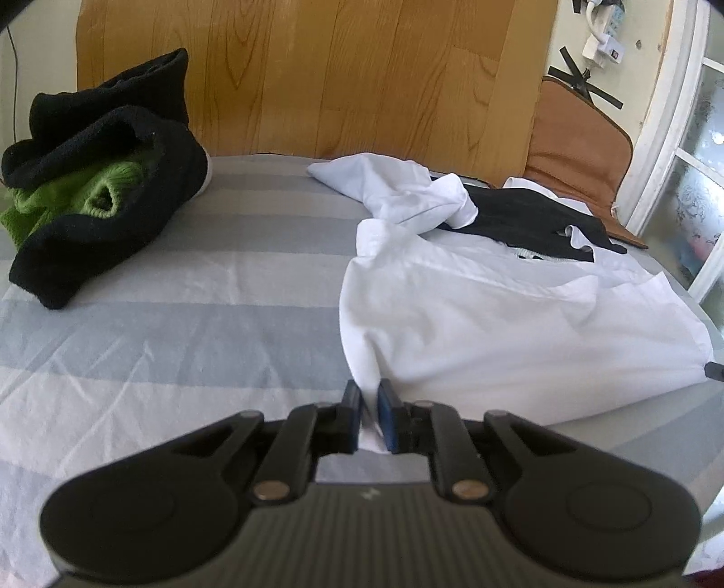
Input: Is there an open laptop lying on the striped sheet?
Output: No, there is no laptop on the sheet.
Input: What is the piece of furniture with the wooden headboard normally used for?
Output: It is normally used for sleeping or resting.
Input: Depth estimate for the point at (x=535, y=231), please.
Output: 13.6in
Input: The point at (x=385, y=284) vs the point at (x=408, y=22), which is nearer the lens?
Output: The point at (x=385, y=284)
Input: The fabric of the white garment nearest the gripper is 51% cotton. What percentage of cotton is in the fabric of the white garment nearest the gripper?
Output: 51% cotton
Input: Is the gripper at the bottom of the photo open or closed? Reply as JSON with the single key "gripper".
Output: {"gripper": "closed"}
Input: Between the point at (x=408, y=22) and the grey-striped bed at (x=181, y=316), what's the distance?
Output: 18.5in
Input: Would you say the grey-striped bed at (x=181, y=316) lies more than 20in from where the camera is? Return a boolean.
Output: False
